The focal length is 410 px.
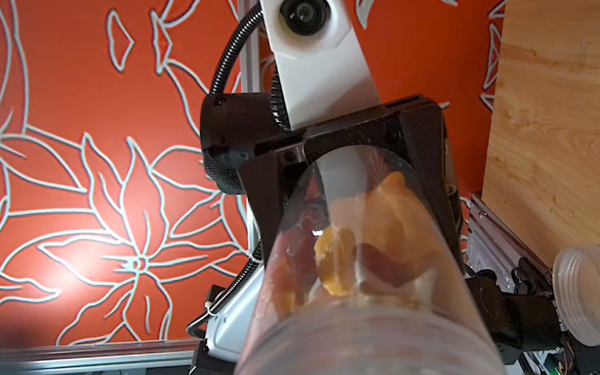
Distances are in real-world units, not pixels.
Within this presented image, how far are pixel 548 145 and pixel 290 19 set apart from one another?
0.467m

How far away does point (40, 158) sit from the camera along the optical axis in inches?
29.96

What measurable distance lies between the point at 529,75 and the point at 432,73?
0.187 meters

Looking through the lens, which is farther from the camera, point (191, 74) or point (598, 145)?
point (191, 74)

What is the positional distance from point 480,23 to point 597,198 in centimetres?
38.4

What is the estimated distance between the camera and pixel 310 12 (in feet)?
0.564

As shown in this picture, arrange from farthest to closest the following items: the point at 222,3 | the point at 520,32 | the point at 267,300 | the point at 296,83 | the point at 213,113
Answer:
the point at 222,3
the point at 520,32
the point at 213,113
the point at 296,83
the point at 267,300

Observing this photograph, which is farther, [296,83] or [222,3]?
[222,3]

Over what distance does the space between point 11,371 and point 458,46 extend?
0.986 meters

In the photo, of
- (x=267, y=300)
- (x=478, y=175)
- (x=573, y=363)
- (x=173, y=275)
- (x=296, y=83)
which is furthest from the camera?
(x=173, y=275)

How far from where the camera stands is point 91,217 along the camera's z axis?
31.29 inches

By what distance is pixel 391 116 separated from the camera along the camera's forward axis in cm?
19.6

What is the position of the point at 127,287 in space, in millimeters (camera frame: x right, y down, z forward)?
(-304, 169, 842)

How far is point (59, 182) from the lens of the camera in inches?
30.51

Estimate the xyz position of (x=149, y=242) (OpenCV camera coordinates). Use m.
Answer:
(-0.260, 0.089, 0.810)

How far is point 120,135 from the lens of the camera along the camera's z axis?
74.6 centimetres

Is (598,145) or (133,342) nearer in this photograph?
(598,145)

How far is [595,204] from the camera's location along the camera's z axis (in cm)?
40.8

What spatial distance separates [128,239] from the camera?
809mm

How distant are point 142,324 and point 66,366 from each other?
148mm

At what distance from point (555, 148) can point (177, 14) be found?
59.1 centimetres

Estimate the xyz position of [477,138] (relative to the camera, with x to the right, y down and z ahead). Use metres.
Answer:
(0.341, -0.088, 0.731)

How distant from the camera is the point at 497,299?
48.3 centimetres
